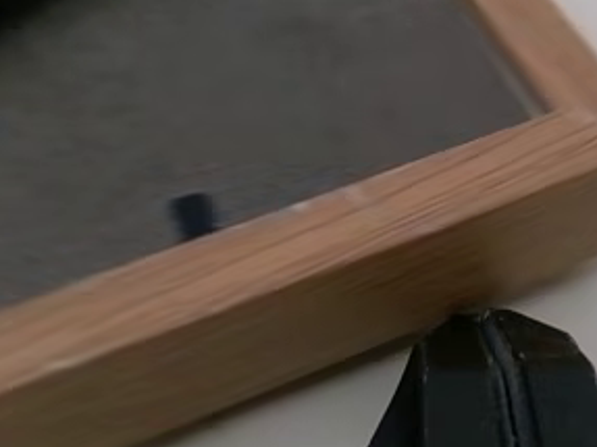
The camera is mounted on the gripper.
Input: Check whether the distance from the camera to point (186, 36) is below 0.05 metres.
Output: no
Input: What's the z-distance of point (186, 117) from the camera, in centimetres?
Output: about 10.4 centimetres
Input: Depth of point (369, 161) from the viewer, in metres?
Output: about 0.093 metres
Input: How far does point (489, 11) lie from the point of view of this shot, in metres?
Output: about 0.101 metres
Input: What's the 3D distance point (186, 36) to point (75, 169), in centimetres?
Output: about 2.5 centimetres
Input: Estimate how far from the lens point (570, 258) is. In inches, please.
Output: about 3.6 inches
